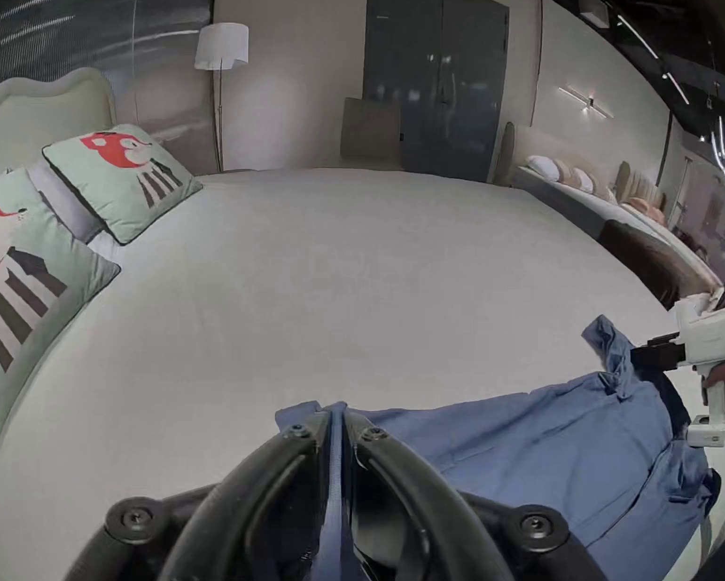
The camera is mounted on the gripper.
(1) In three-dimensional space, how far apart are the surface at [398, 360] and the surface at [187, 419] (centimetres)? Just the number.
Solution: 22.8
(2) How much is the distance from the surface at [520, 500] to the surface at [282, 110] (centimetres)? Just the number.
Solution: 266.3
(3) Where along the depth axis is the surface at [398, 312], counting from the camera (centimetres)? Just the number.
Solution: 34.8
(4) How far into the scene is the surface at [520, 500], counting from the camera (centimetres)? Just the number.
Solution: 14.9
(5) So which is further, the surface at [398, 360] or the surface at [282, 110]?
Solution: surface at [282, 110]
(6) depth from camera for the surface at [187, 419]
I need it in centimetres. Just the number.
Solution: 19.9
